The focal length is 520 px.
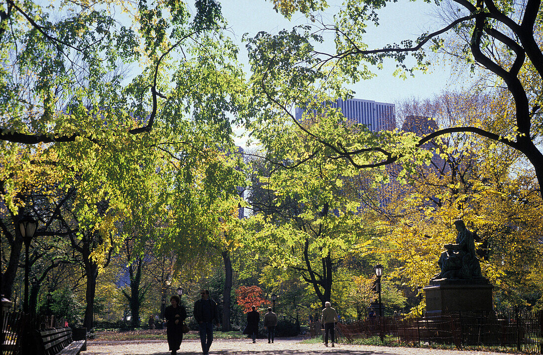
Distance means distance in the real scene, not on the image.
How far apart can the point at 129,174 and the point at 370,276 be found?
2718 cm

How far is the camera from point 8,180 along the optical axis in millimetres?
13180

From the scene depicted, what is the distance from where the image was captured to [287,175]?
17.1 m

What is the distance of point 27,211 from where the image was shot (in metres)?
23.6

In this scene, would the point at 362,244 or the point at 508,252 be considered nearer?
the point at 362,244

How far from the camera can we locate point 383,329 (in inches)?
799

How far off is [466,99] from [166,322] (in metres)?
18.3

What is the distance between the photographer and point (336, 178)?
719 inches

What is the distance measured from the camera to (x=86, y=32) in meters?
14.3

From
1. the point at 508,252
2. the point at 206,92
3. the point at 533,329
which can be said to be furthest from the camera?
the point at 508,252

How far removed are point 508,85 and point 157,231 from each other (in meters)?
14.9

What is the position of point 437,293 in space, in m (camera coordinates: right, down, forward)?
(5.34, 3.74, 16.88)

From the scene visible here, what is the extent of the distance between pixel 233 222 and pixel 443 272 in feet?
32.9

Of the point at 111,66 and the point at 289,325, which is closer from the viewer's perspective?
the point at 111,66

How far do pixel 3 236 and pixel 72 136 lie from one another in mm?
24870

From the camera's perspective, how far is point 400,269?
2425 cm

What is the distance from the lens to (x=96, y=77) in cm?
1480

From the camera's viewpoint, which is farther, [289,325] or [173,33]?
[289,325]

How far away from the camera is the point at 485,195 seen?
888 inches

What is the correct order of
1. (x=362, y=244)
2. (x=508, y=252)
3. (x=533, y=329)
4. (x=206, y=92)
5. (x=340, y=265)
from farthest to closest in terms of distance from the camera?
1. (x=340, y=265)
2. (x=508, y=252)
3. (x=362, y=244)
4. (x=206, y=92)
5. (x=533, y=329)

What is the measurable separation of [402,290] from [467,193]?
1875cm

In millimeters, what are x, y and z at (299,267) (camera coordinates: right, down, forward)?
(1729, 5586, 32531)

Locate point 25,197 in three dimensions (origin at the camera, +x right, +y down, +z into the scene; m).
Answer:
(-11.07, 0.92, 23.66)
